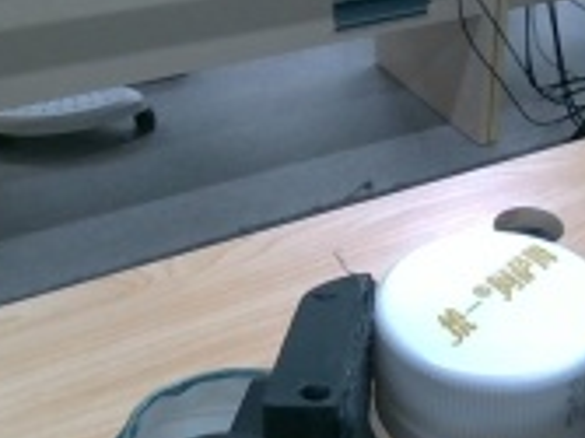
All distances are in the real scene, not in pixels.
Q1. What's the distance between the spot at (152,96) and the spot at (204,82)? Answer in a sentence.
A1. My estimate is 0.15 m.

Q2. What's the camera's distance to the spot at (369,50)? Answer in a sentence.
A2. The depth is 2.38 m.

Q3. How far is the spot at (243,176) from where the picture was taken? Tell me briefly.
A3. About 1.82 m.

